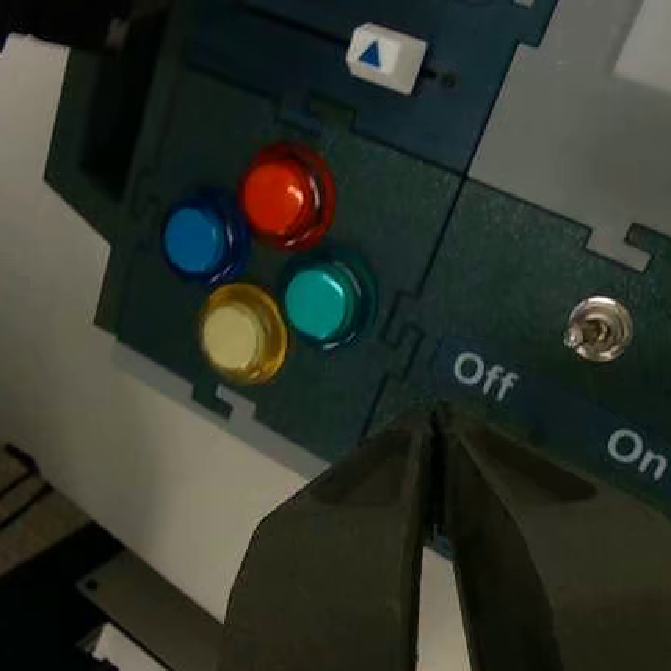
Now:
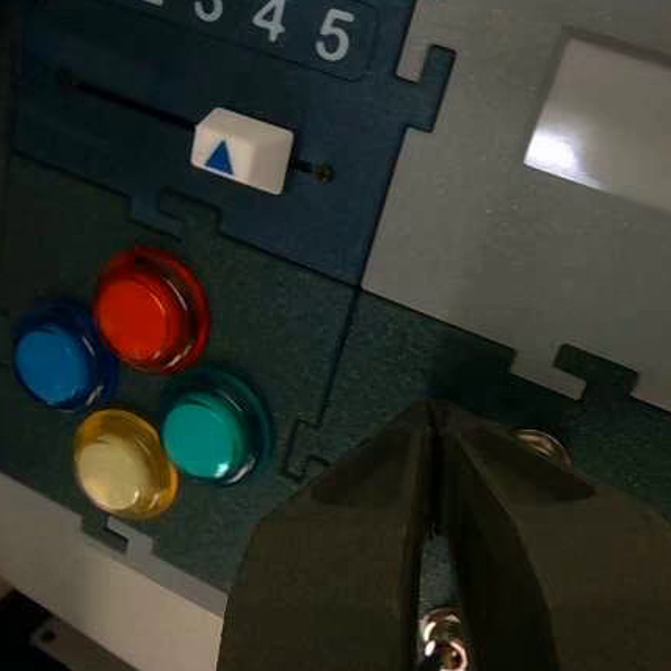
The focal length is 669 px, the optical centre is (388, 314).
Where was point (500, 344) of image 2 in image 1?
[580, 223]
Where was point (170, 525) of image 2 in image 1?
[274, 389]
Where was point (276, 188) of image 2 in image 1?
[407, 90]
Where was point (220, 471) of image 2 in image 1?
[331, 332]
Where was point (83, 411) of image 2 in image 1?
[215, 283]
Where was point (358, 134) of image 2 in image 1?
[478, 49]
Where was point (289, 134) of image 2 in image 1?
[424, 44]
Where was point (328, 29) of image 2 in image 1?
out of view
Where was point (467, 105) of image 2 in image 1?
[570, 26]
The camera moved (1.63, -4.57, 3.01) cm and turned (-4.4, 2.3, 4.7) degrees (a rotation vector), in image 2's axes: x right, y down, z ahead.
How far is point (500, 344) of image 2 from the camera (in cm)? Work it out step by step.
Same point in image 1: (580, 223)
Lens distortion: small
Without the rotation = (580, 223) rotated by (4.4, -2.3, -4.7) degrees = (544, 157)
Disparity in y = 157 - 344 = -187 px
Pixels from centre = 157 - 314 = -157 px
Depth = (focal length * move down - pixels from centre * move ahead) / disparity = (669 * (-4.57) - (-157) * 3.01) / (-187) = (-3057.33 - (-472.57)) / (-187) = -2584.76 / (-187) = 13.8 cm
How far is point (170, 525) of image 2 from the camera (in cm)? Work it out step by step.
Same point in image 1: (274, 389)
Lens distortion: small
Without the rotation = (274, 389) rotated by (4.4, -2.3, -4.7) degrees = (251, 348)
Disparity in y = 348 - 525 = -177 px
Pixels from centre = 348 - 314 = 34 px
Depth = (focal length * move down - pixels from centre * move ahead) / disparity = (669 * (-4.57) - 34 * 3.01) / (-177) = (-3057.33 - 102.34) / (-177) = -3159.67 / (-177) = 17.9 cm
